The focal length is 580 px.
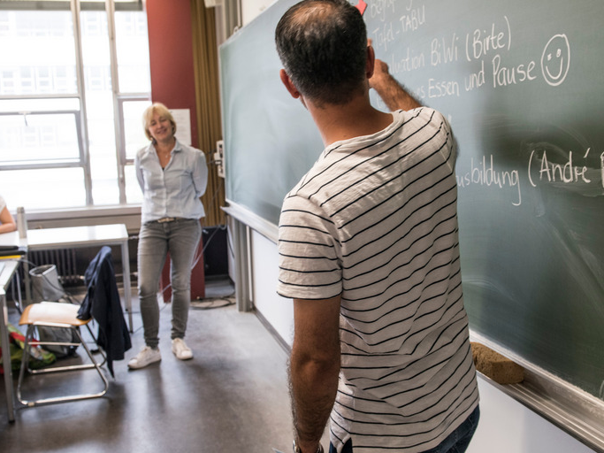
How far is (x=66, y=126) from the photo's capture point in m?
5.79

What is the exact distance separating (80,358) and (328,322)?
342cm

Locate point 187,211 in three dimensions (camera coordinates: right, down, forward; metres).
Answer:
(-0.74, -0.10, 3.73)

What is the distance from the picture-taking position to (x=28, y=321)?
3.30 metres

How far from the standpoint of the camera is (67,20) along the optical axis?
5.72 metres

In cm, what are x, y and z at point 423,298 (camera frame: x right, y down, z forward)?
(23, 13, 108)

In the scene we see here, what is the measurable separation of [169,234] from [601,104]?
3.04 meters

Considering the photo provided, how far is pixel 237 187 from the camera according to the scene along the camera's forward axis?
4424 mm

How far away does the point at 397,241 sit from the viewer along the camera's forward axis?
1009 millimetres

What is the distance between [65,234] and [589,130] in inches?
161

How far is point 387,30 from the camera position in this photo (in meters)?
1.90

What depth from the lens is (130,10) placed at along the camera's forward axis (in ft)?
19.1

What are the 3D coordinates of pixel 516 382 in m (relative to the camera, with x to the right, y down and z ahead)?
(0.52, 0.38, 1.41)

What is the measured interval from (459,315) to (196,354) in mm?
3050

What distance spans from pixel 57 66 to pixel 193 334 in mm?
3176

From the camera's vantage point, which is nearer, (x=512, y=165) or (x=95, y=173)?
(x=512, y=165)

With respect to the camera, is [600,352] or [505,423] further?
[505,423]

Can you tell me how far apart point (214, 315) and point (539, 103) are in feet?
12.8

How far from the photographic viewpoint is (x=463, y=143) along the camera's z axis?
61.8 inches

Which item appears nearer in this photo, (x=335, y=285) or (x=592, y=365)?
(x=335, y=285)

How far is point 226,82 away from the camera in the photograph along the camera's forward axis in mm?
4478

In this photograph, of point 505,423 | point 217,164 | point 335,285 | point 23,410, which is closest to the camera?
point 335,285

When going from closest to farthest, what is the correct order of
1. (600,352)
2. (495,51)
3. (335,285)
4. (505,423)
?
(335,285)
(600,352)
(495,51)
(505,423)
